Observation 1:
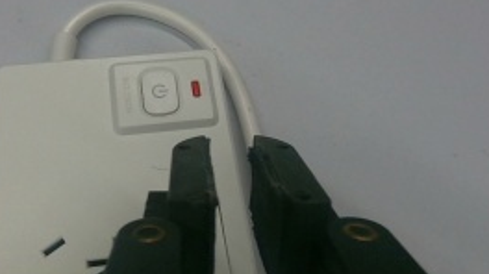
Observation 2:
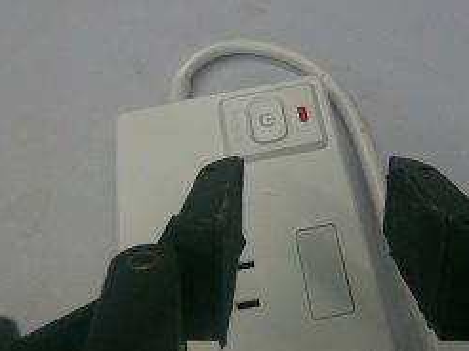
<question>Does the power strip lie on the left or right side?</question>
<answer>right</answer>
